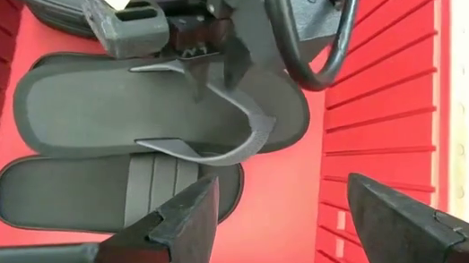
<question>Relative to the gripper, how far over to the left or right is the thong flip-flop at [98, 108]?
[A] left by 158 mm
[B] right by 158 mm</question>
<answer>[A] left by 158 mm</answer>
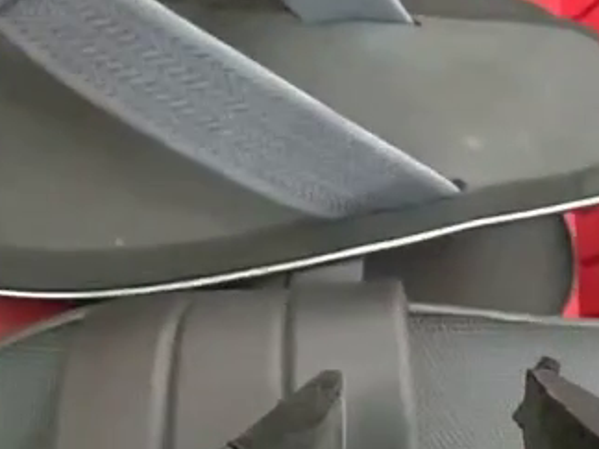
<question>Relative to the gripper, how far over to the left or right is the thong flip-flop at [65, 137]?
[A] right by 103 mm
[B] left by 103 mm</question>
<answer>[B] left by 103 mm</answer>
